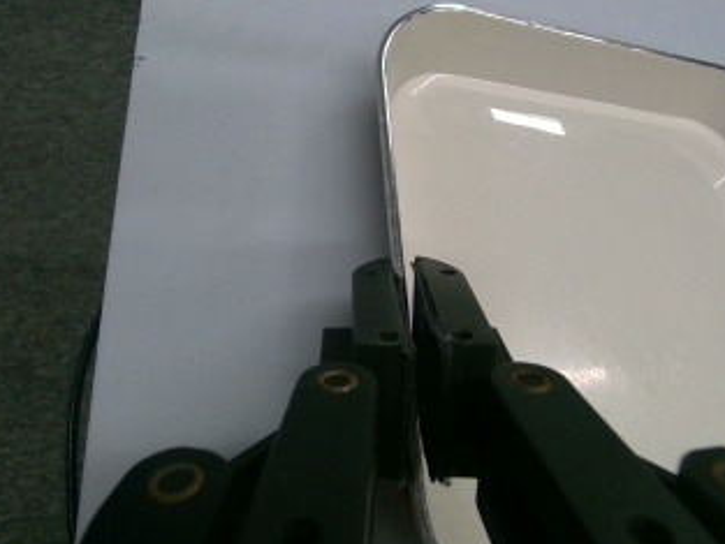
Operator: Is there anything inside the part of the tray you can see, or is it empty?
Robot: The visible part of the tray looks empty.
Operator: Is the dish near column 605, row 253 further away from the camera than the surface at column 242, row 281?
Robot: Yep.
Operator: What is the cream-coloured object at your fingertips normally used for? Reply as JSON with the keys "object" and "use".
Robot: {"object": "tray", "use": "holding or carrying items"}
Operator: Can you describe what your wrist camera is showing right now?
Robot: My black gripper is closed around the left rim of a shallow cream-coloured tray with a shiny metallic edge. The tray sits on a plain white surface, and a dark green-grey textured area is visible along the left side. Bright light reflects off the glossy inside of the tray.
